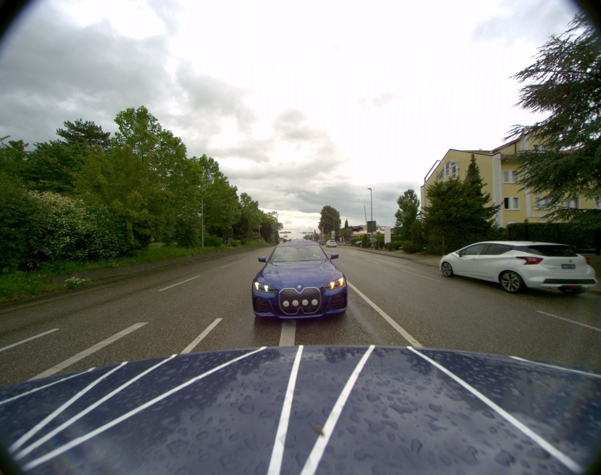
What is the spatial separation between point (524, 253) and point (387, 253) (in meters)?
16.6

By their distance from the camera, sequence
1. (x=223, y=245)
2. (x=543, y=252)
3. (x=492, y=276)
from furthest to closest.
(x=223, y=245) → (x=492, y=276) → (x=543, y=252)

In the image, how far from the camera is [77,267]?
28.4ft

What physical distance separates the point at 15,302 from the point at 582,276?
14326mm

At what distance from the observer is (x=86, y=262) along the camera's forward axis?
982 cm

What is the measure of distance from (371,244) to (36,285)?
30.9 metres

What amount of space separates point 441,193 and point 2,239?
22098mm

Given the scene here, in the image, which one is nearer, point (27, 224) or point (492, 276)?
point (492, 276)

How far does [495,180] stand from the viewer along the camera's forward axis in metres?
24.7

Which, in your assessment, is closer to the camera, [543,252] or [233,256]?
[543,252]

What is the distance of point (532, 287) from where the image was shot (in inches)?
203

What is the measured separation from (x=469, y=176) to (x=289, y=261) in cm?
1885

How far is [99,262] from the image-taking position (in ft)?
32.5

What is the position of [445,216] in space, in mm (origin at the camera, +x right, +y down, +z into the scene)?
(10556, -1738, 15507)

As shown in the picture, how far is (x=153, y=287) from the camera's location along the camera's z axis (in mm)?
8347

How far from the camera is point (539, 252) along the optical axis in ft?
17.3

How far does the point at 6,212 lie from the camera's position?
685 centimetres

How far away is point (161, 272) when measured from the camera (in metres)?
12.6

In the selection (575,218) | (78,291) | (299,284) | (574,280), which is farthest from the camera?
(575,218)

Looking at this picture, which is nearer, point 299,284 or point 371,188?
point 299,284

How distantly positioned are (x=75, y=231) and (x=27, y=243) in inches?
48.7

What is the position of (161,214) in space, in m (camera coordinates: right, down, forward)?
(-8.22, -1.47, 12.35)

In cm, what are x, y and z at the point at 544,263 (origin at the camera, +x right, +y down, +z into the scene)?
(579, 56, 504)
